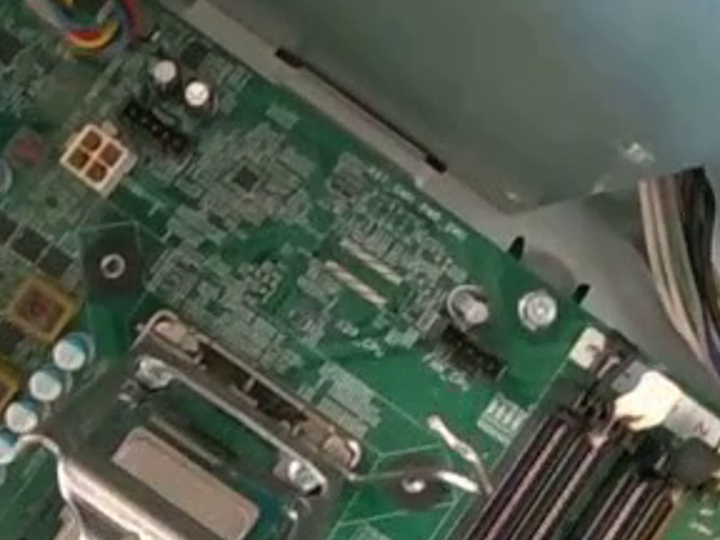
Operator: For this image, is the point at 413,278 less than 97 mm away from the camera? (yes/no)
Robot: No.
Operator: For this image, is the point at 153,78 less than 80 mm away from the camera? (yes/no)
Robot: No.
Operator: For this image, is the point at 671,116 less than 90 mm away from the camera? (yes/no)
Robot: No.
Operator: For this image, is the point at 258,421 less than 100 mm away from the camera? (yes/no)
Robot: No.
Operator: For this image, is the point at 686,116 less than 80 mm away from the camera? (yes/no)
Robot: No.
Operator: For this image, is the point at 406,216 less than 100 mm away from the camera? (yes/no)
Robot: No.
